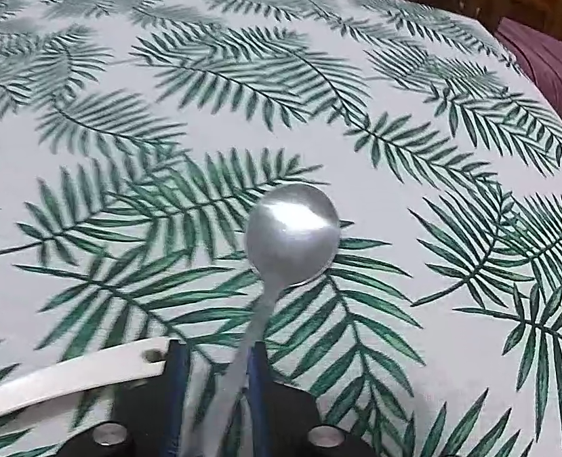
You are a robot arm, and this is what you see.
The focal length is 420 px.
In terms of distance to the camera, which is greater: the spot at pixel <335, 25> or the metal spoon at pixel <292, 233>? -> The spot at pixel <335, 25> is the more distant one.
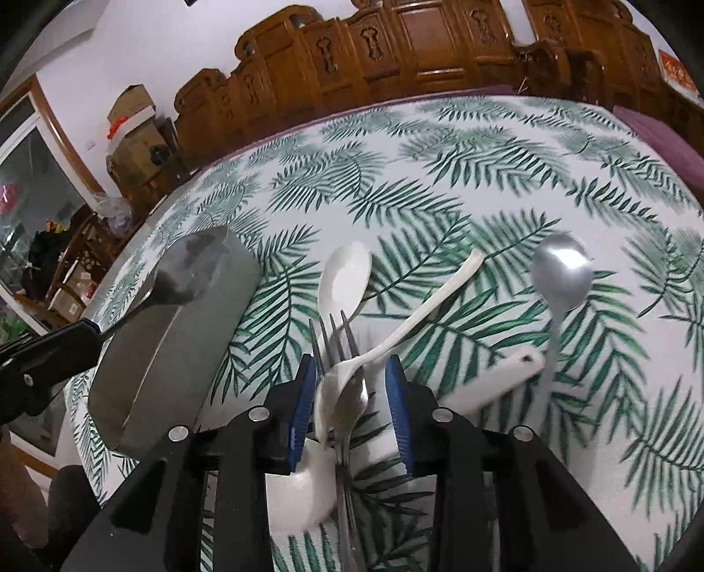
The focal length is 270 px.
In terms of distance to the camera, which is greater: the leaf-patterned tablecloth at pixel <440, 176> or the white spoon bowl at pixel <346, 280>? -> The leaf-patterned tablecloth is the more distant one.
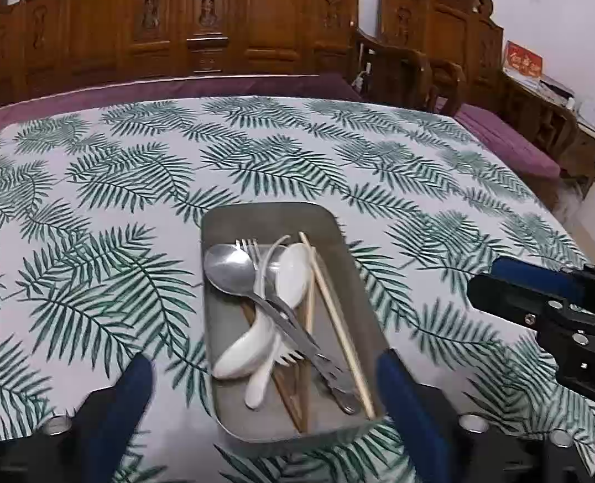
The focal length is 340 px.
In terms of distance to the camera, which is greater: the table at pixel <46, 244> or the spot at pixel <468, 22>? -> The spot at pixel <468, 22> is the more distant one.
